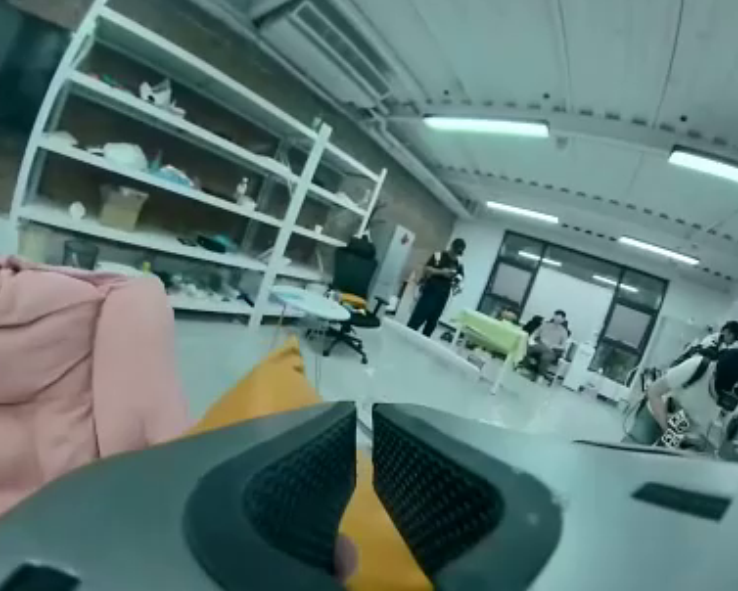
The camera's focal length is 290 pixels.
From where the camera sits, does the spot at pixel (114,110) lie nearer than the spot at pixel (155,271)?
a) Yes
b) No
a
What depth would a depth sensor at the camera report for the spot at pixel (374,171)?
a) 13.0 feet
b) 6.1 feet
a
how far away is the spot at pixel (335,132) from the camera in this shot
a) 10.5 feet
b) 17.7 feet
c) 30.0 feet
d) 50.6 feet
a
